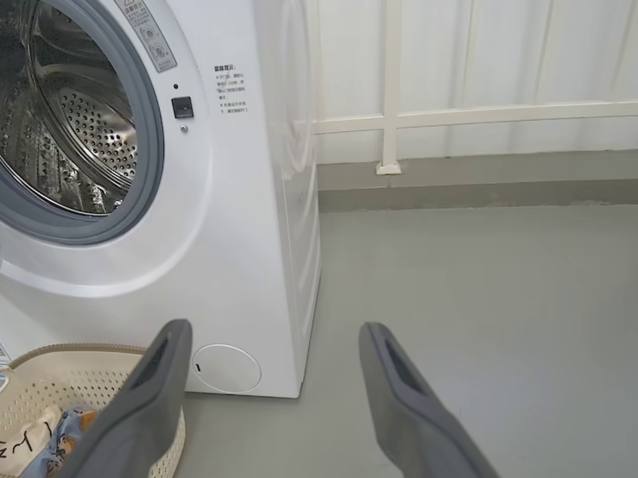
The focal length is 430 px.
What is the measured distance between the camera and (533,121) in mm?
1317

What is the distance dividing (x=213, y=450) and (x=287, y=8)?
0.60 meters

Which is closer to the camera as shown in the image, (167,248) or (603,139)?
(167,248)

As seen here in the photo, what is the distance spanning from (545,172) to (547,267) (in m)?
0.39

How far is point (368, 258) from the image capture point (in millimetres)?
1022

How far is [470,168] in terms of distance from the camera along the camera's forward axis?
1293mm

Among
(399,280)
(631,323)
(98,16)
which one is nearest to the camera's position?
(98,16)

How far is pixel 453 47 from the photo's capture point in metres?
1.17

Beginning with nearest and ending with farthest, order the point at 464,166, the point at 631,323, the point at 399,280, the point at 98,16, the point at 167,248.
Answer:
the point at 98,16, the point at 167,248, the point at 631,323, the point at 399,280, the point at 464,166

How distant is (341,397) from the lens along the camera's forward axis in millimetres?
662

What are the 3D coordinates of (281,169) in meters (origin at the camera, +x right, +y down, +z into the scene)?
(-0.044, -0.080, 0.495)

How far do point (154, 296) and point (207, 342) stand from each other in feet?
0.33

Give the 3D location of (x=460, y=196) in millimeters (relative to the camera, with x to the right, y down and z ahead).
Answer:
(376, -114, 1218)

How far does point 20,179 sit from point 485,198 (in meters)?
1.08

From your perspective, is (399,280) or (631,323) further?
(399,280)

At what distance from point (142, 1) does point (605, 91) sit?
1192 millimetres

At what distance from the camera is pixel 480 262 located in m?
0.98

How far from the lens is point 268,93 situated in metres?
0.44

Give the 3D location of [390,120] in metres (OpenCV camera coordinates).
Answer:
(0.191, -0.325, 1.224)

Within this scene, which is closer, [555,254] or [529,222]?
[555,254]

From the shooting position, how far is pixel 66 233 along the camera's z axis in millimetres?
548

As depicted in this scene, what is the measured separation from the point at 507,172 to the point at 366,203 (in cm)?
38.3

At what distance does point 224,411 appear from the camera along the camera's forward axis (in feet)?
2.11
